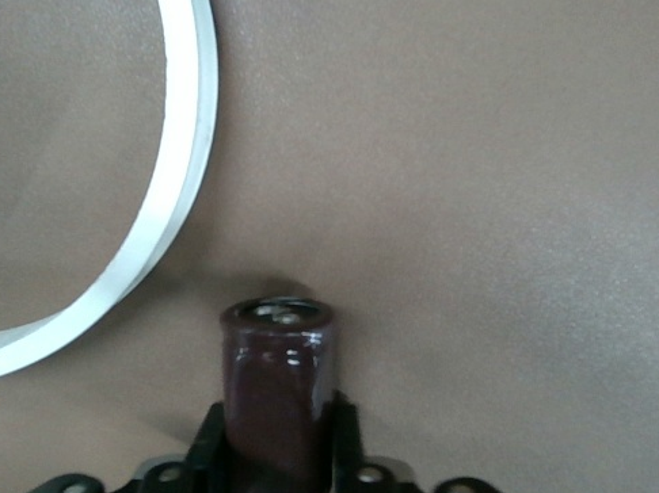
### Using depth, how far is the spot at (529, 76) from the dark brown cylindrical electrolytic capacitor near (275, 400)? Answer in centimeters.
10.5 cm

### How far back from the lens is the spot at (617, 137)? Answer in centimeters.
14.1 cm

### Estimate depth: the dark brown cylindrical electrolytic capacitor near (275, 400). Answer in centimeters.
12.8 cm

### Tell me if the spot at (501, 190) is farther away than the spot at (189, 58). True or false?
true

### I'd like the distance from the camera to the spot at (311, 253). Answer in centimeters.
14.6 cm

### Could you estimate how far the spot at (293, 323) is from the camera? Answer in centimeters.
13.0 cm

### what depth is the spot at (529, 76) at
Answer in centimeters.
13.8 cm

